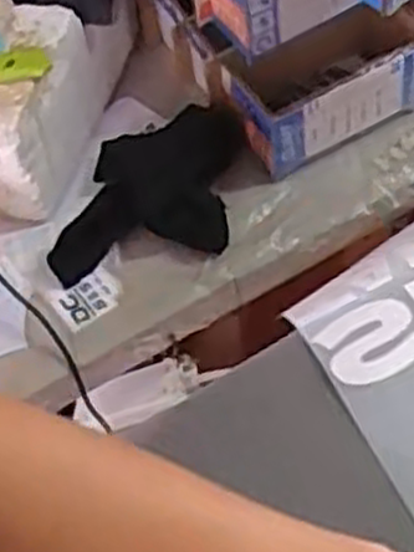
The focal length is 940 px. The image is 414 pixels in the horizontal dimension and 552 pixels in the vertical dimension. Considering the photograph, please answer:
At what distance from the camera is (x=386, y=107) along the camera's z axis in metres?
0.75

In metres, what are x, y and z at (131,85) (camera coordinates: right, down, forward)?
(-0.071, -0.178, 0.863)

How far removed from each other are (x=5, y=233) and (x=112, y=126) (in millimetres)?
132

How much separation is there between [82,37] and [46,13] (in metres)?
0.04

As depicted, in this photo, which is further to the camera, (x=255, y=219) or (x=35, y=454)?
(x=255, y=219)

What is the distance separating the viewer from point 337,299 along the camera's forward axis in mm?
539

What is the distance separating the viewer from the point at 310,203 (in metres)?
0.73

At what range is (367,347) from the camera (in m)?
0.51

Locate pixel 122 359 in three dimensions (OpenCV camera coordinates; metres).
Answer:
(-0.061, 0.060, 0.693)

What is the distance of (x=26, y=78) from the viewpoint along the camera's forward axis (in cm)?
68.4

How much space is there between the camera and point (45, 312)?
0.71 meters

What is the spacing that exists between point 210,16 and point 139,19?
13.5 centimetres

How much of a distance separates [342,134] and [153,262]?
183 millimetres

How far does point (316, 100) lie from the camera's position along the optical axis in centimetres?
69.3

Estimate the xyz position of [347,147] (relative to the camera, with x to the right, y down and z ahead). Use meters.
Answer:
(0.116, -0.106, 0.759)

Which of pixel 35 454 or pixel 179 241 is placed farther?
pixel 179 241

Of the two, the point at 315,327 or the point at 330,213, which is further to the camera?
the point at 330,213

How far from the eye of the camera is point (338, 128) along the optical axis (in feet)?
2.41

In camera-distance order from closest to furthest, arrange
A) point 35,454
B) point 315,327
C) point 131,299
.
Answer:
point 35,454 < point 315,327 < point 131,299

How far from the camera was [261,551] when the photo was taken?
0.38m

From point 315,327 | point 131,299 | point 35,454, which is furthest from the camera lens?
point 131,299

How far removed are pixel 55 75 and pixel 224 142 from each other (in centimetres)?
14.4

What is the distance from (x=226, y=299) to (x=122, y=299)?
7.8 cm
